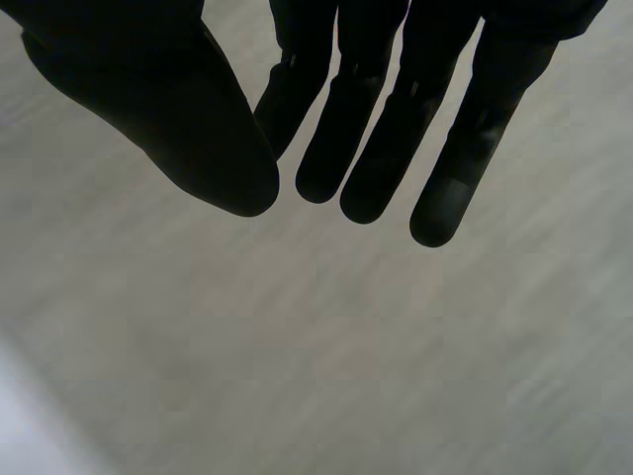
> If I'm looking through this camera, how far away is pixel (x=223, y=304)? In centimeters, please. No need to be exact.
54
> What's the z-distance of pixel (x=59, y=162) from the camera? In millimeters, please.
530
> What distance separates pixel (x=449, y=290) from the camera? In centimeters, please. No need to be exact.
57
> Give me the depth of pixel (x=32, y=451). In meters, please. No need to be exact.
0.42
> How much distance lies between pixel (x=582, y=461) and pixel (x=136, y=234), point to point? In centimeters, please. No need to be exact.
73
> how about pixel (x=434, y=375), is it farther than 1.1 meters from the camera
nope
